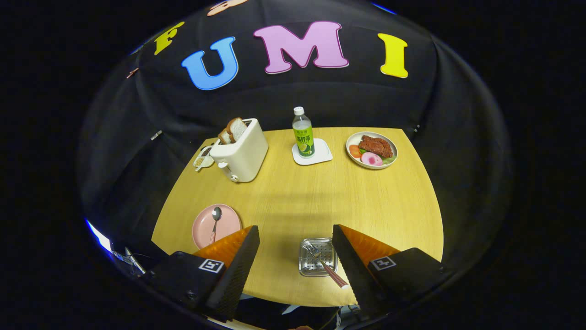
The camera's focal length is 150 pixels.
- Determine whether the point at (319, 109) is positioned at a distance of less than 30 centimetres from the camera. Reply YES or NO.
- NO
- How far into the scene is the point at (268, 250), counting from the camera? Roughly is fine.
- 35 centimetres
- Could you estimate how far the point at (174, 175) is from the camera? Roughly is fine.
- 91 centimetres
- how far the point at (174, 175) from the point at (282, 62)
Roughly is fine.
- 118 centimetres
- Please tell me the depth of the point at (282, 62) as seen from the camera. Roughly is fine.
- 48 centimetres
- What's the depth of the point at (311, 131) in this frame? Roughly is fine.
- 48 centimetres
